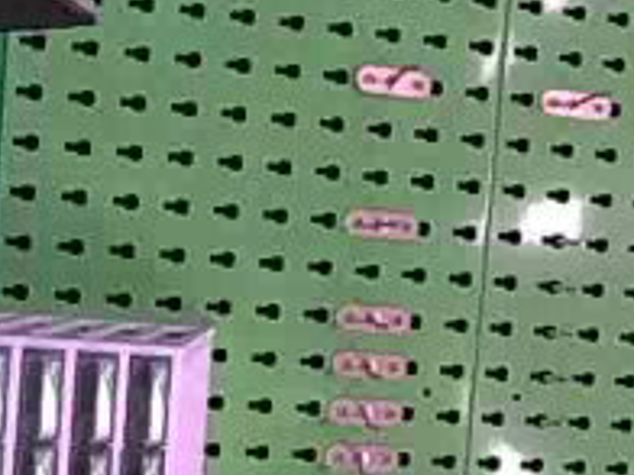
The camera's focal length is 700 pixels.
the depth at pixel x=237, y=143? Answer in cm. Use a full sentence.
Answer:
The depth of pixel x=237, y=143 is 74.1 cm.
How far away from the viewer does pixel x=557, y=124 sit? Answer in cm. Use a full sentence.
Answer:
Pixel x=557, y=124 lies at roughly 73.1 cm from the camera.
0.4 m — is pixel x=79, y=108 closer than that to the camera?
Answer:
no
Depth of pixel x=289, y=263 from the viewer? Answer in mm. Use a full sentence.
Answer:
Pixel x=289, y=263 sits 737 mm from the camera.
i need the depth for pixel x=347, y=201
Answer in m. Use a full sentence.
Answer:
Pixel x=347, y=201 appears at a camera distance of 0.737 m.
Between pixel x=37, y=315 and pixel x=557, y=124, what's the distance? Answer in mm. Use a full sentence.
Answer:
distance from pixel x=37, y=315 to pixel x=557, y=124 is roughly 572 mm
